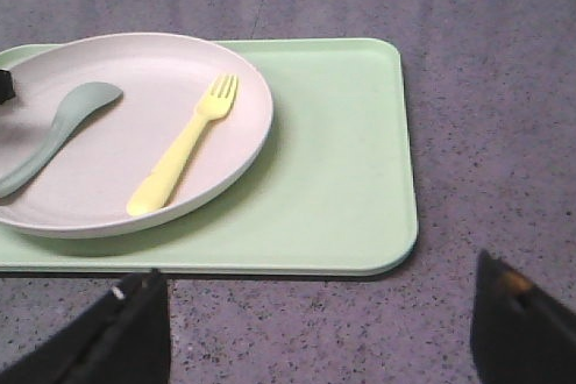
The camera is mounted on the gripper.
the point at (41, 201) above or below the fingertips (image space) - Above.
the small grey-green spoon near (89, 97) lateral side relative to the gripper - Left.
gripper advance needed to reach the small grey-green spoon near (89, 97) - 35 cm.
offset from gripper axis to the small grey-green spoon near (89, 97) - Left 18 cm, then down 5 cm.
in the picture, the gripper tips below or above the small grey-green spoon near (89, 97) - Below.
